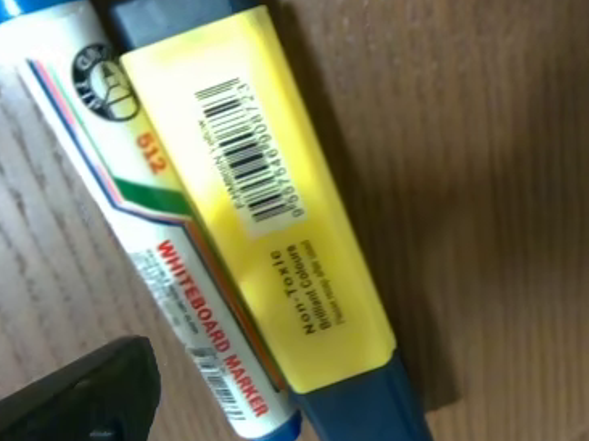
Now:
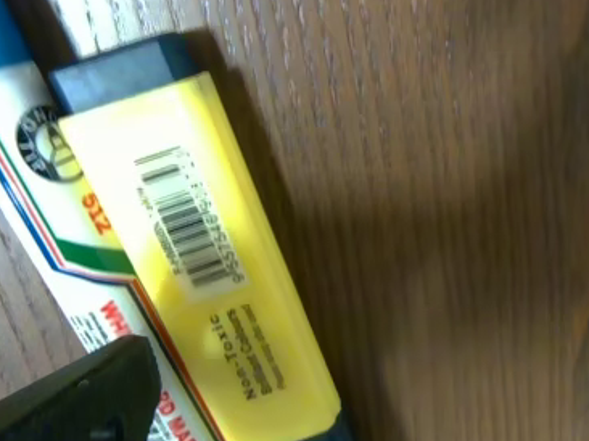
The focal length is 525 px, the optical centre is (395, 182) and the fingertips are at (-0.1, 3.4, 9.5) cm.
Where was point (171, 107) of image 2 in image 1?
[230, 39]
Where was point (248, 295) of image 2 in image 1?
[307, 231]
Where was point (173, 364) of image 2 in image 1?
[228, 305]
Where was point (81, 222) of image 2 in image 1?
[137, 162]
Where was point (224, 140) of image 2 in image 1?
[281, 74]
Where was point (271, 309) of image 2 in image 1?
[328, 246]
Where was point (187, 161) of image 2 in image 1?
[247, 94]
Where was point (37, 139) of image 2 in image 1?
[92, 78]
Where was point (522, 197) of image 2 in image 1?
[576, 135]
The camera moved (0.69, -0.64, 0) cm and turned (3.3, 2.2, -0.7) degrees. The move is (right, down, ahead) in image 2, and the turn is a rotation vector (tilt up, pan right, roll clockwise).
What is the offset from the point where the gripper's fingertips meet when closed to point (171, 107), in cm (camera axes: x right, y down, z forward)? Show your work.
In image 1: (230, 39)
Lens distortion: small
Corrected for the turn = (230, 39) rotated by (-3.3, -2.2, 0.7) degrees = (212, 67)
Shift in x = 212 - 171 = 41 px
Pixels from centre = 212 - 395 = -183 px
Depth = (focal length * move right - pixels from centre * move ahead) / shift = (525 * 0.69 - (-183) * 0) / 41 = (362.25 - 0) / 41 = 362.25 / 41 = 8.8 cm
Right of the camera = (x - centre x) * depth / focal length = (171 - 395) * 8.8 / 525 = -3.8 cm
Down from the camera = (y - centre y) * depth / focal length = (107 - 182) * 8.8 / 525 = -1.3 cm
Offset = (right, down, depth) - fingertips = (-3.8, -1.3, 8.8) - (-0.1, 3.4, 9.5) = (-3.7, -4.7, -0.7) cm
If I closed now, would that point be between the fingertips? no
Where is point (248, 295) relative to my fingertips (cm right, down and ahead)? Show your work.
In image 1: (307, 231)
Lens distortion: small
Corrected for the turn = (307, 231) rotated by (-3.3, -2.2, 0.7) degrees = (285, 261)
Shift in x = 285 - 248 = 37 px
Pixels from centre = 285 - 395 = -110 px
Depth = (focal length * move right - pixels from centre * move ahead) / shift = (525 * 0.69 - (-110) * 0) / 37 = (362.25 - 0) / 37 = 362.25 / 37 = 9.8 cm
Right of the camera = (x - centre x) * depth / focal length = (248 - 395) * 9.8 / 525 = -2.7 cm
Down from the camera = (y - centre y) * depth / focal length = (295 - 182) * 9.8 / 525 = 2.1 cm
Offset = (right, down, depth) - fingertips = (-2.7, 2.1, 9.8) - (-0.1, 3.4, 9.5) = (-2.6, -1.3, 0.3) cm
If I closed now, would that point be between the fingertips? maybe
